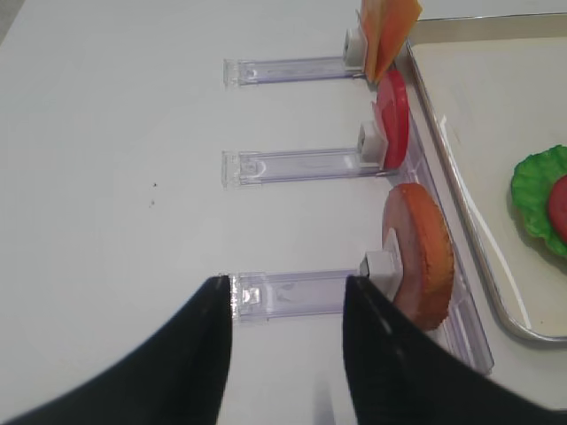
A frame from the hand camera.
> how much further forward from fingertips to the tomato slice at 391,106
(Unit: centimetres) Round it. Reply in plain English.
Along the tool axis, the tomato slice at 391,106 sits beyond the tool tip by 24 cm.
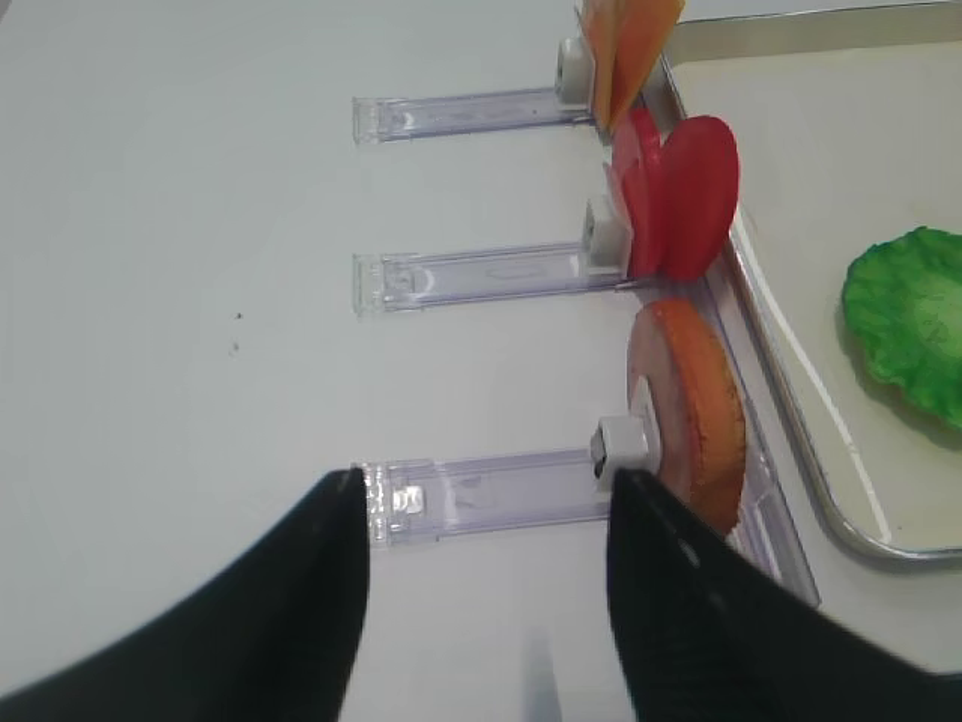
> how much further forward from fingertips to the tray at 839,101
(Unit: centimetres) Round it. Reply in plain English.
Along the tool axis, the tray at 839,101 sits beyond the tool tip by 38 cm.
